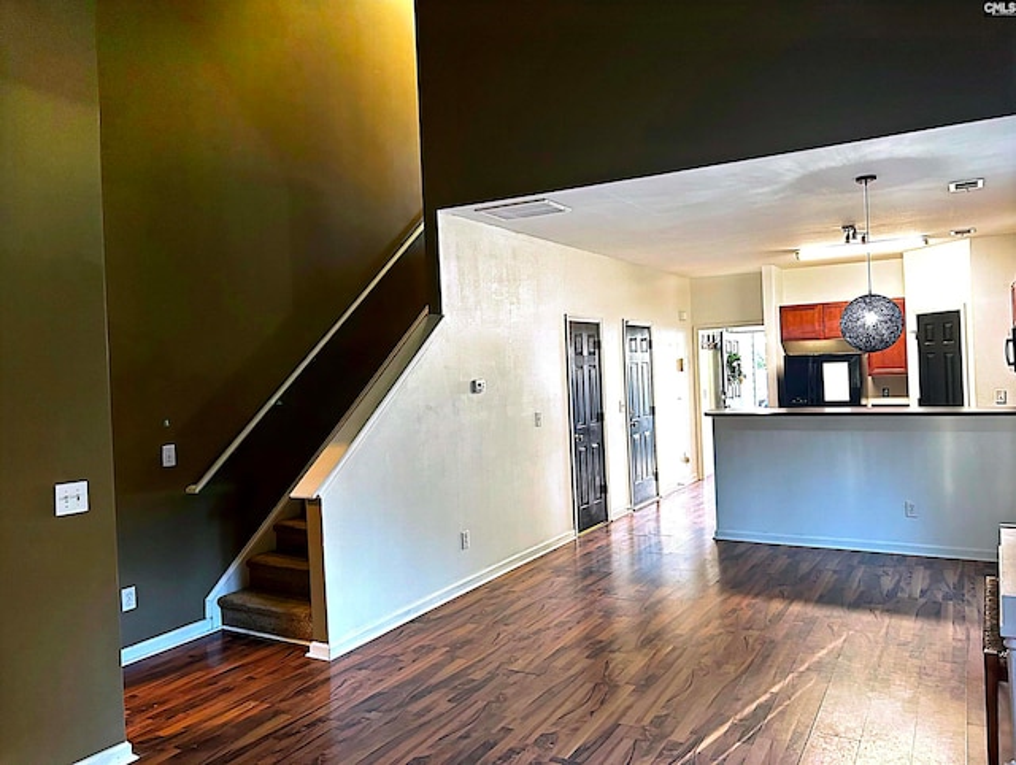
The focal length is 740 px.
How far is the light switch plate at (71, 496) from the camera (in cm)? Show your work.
Opposite edges: (71, 481), (71, 516)
Actual span ≈ 13.7 cm
Span in pixels = 516 − 481 = 35 px
Distance from the camera = focal length × actual span / span in pixels = 740 × 13.7 / 35 = 289.7 cm
